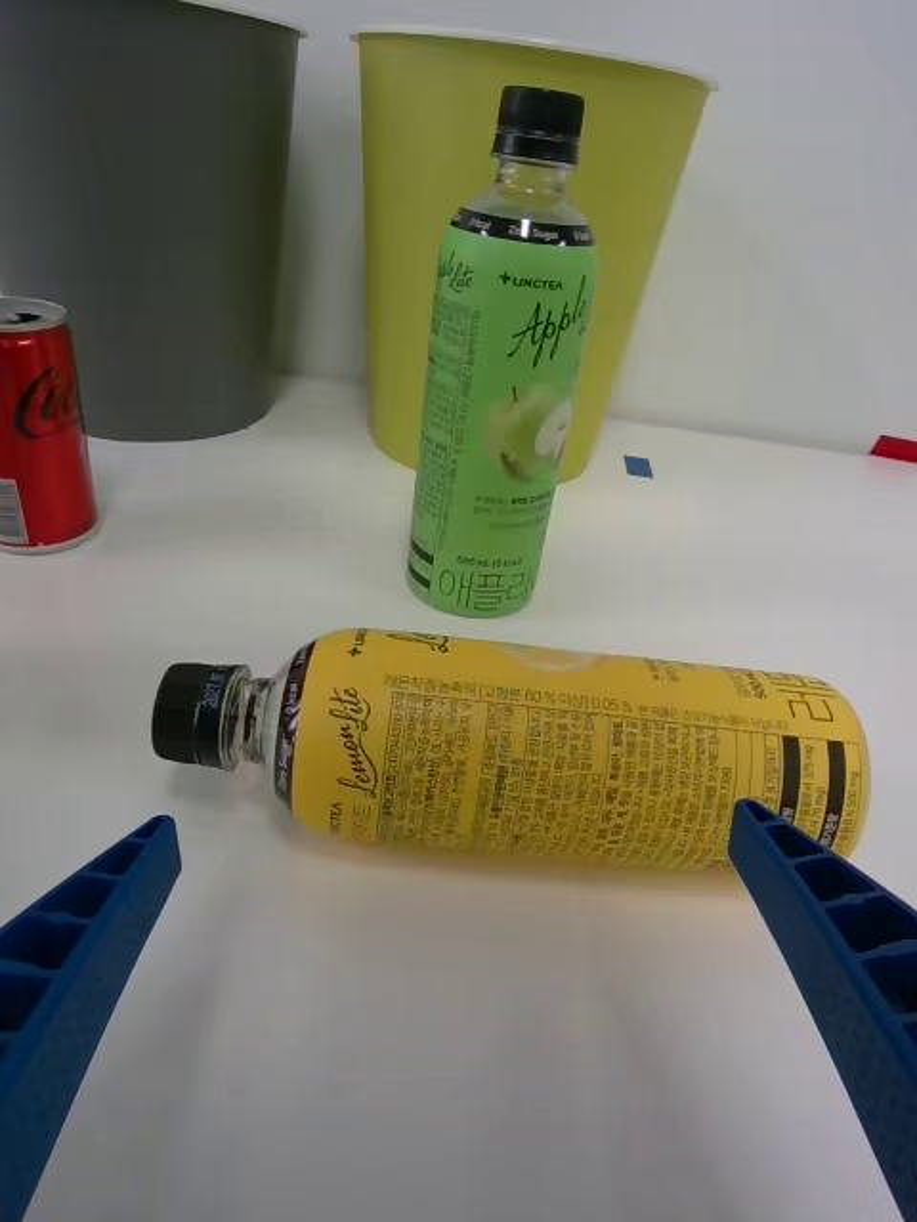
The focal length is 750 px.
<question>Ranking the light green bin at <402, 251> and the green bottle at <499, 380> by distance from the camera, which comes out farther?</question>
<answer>light green bin</answer>
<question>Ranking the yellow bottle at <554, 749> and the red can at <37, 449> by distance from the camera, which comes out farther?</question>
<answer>red can</answer>
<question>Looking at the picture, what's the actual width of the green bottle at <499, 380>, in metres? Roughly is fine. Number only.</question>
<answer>0.06</answer>
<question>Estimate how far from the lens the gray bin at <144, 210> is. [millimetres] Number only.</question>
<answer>407</answer>
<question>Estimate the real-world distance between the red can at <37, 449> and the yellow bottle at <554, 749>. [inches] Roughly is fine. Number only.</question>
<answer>11</answer>
